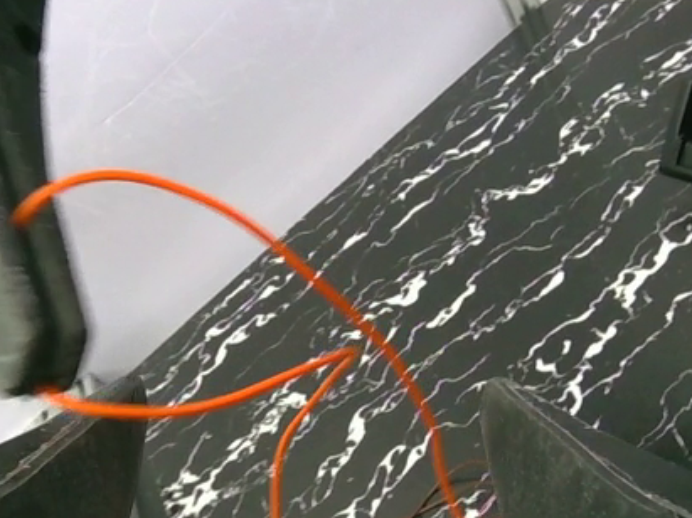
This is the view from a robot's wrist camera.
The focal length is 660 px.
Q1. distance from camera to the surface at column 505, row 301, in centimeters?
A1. It's about 52.5 centimeters away.

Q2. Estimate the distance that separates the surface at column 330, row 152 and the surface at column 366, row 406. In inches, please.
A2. Just about 16.3 inches.

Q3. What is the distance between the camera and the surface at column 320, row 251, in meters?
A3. Maybe 0.715 meters.

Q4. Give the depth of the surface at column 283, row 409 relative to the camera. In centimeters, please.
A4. I'd estimate 57.2 centimeters.

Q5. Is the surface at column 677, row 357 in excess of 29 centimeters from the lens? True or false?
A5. true

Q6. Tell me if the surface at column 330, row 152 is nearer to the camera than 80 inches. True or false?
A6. true

